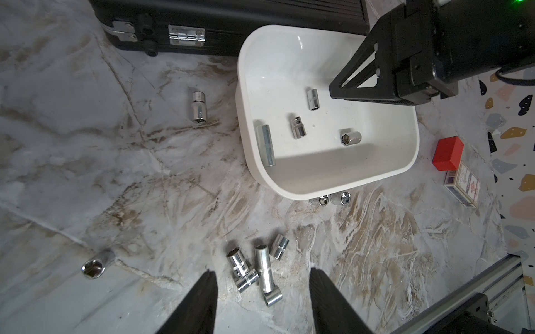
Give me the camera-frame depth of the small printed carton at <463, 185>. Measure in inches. 14.9 in
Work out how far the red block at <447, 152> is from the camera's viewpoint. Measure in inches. 14.3 in
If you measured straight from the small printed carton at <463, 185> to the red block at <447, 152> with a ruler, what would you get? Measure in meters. 0.079 m
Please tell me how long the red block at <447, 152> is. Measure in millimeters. 65 mm
